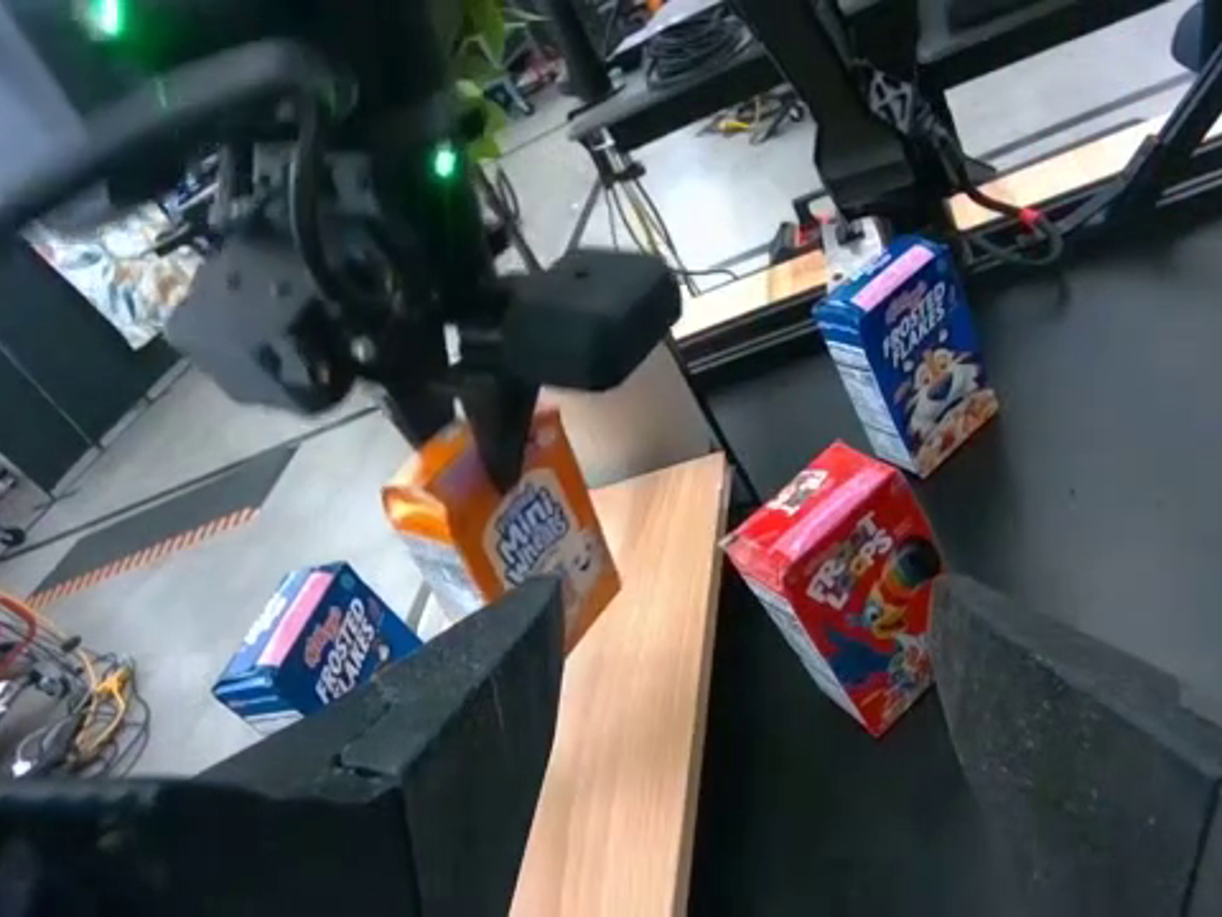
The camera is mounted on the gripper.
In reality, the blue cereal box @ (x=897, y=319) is 80 millimeters wide.
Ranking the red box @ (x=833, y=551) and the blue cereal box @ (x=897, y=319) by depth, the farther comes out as the blue cereal box.
